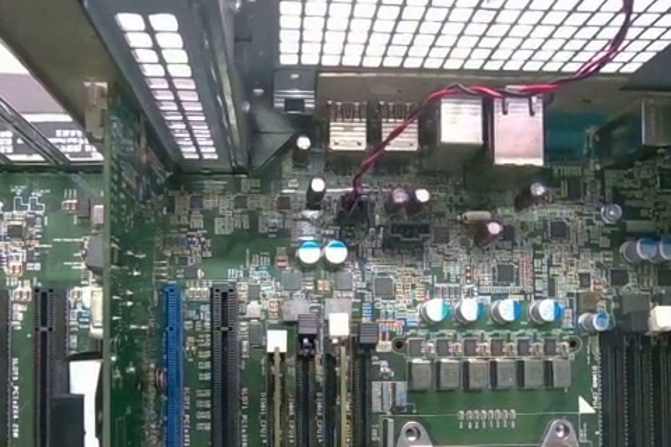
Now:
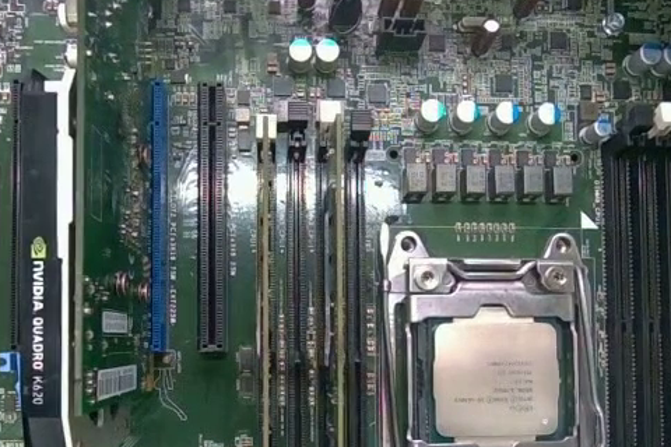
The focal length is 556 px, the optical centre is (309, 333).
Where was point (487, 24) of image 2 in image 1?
[489, 225]
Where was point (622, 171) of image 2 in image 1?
[619, 363]
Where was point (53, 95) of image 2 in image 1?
[80, 397]
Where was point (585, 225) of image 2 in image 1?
[582, 410]
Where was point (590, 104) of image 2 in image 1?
[589, 293]
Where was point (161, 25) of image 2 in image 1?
[175, 221]
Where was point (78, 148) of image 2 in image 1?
out of view
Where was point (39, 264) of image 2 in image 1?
out of view
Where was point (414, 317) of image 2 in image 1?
out of view
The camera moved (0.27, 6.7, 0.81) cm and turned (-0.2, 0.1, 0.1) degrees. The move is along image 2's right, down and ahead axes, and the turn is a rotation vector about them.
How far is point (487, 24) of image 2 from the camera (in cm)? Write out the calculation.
Same point in image 1: (489, 225)
Lens distortion: small
Without the rotation = (489, 225) rotated by (0.2, -0.1, -0.1) degrees = (488, 223)
Parallax in y = 223 - 24 = 199 px
Pixels from centre = 223 - 333 = -110 px
Depth = (focal length × move down - pixels from centre × move ahead) / parallax = (556 × 6.7 - (-110) × 0.81) / 199 = (3725.2 - (-89.1)) / 199 = 3814.3 / 199 = 19.2 cm
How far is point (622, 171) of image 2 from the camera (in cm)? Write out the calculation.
Same point in image 1: (619, 363)
Lens distortion: small
Without the rotation = (619, 363) rotated by (0.2, -0.1, -0.1) degrees = (618, 360)
Parallax in y = 360 - 171 = 189 px
Pixels from centre = 360 - 333 = 27 px
Depth = (focal length × move down - pixels from centre × move ahead) / parallax = (556 × 6.7 - 27 × 0.81) / 189 = (3725.2 - 21.87) / 189 = 3703.33 / 189 = 19.6 cm
